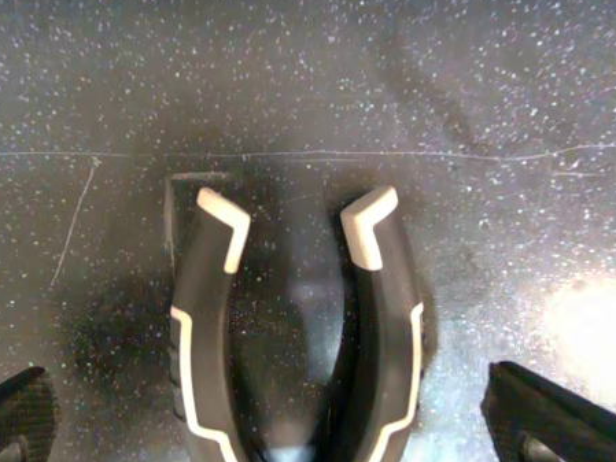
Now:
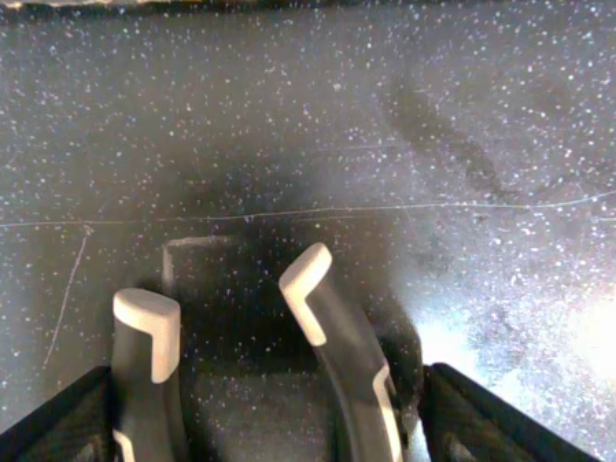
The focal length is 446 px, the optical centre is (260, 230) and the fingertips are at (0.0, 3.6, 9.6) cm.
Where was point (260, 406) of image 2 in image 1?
[250, 329]
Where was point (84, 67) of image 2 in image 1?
[96, 7]
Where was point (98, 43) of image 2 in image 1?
out of view
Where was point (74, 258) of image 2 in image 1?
[82, 187]
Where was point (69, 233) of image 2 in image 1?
[77, 163]
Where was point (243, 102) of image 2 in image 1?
[245, 48]
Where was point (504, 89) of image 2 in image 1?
[480, 51]
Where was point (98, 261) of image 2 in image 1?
[104, 191]
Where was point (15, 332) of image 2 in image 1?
[24, 255]
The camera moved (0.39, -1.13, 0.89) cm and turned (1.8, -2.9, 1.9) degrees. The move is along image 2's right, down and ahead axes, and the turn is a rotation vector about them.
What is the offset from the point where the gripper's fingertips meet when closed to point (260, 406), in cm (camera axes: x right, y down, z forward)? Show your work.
Same point in image 1: (250, 329)
Lens distortion: small
Corrected for the turn = (250, 329) rotated by (-1.8, 2.9, -1.9) degrees = (276, 344)
Shift in y = 344 − 406 = -62 px
Pixels from centre = 344 − 230 = 114 px
Depth = (focal length × move down − pixels from centre × move ahead) ÷ shift = (446 × (-1.13) − 114 × 0.89) ÷ (-62) = (-503.98 − 101.46) ÷ (-62) = -605.44 ÷ (-62) = 9.8 cm
Right of the camera = (x − centre x) × depth ÷ focal length = (260 − 260) × 9.8 ÷ 446 = 0.0 cm
Down from the camera = (y − centre y) × depth ÷ focal length = (406 − 230) × 9.8 ÷ 446 = 3.9 cm
From the fingertips = (right, down, depth) − fingertips = (0.0, 3.9, 9.8) − (0.0, 3.6, 9.6) = (0.0, 0.3, 0.2) cm
If I closed now, would that point be between the fingertips? yes
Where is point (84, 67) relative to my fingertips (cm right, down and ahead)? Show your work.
Same point in image 1: (96, 7)
Lens distortion: small
Corrected for the turn = (96, 7) rotated by (-1.8, 2.9, -1.9) degrees = (117, 33)
Shift in y = 33 − 67 = -34 px
Pixels from centre = 33 − 230 = -197 px
Depth = (focal length × move down − pixels from centre × move ahead) ÷ shift = (446 × (-1.13) − (-197) × 0.89) ÷ (-34) = (-503.98 − (-175.33)) ÷ (-34) = -328.65 ÷ (-34) = 9.7 cm
Right of the camera = (x − centre x) × depth ÷ focal length = (84 − 260) × 9.7 ÷ 446 = -3.8 cm
Down from the camera = (y − centre y) × depth ÷ focal length = (67 − 230) × 9.7 ÷ 446 = -3.5 cm
From the fingertips = (right, down, depth) − fingertips = (-3.8, -3.5, 9.7) − (0.0, 3.6, 9.6) = (-3.8, -7.1, 0.1) cm
If I closed now, would that point be between the fingertips? no
